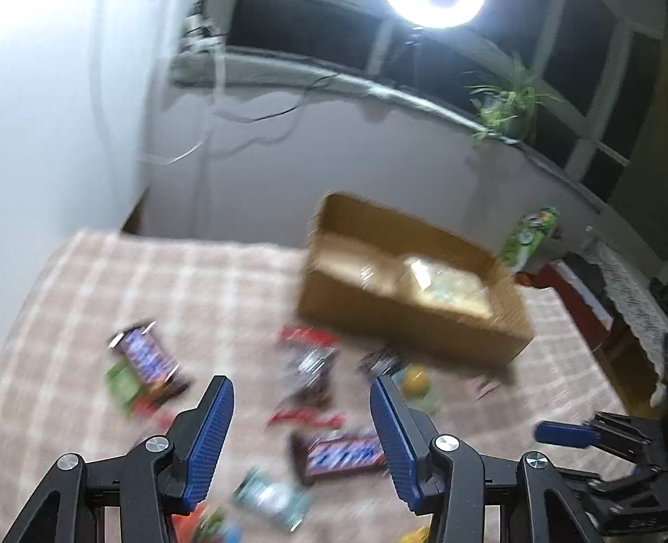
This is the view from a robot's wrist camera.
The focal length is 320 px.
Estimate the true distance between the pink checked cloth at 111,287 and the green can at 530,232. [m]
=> Roughly 1.101 metres.
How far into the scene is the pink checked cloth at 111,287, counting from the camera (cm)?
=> About 25.7 centimetres from the camera.
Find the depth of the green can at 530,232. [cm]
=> 91.1 centimetres from the camera.
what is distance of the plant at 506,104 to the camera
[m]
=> Approximately 0.655 metres.
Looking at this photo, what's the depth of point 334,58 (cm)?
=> The camera is 117.3 centimetres from point 334,58.
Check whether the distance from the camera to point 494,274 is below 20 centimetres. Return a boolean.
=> False
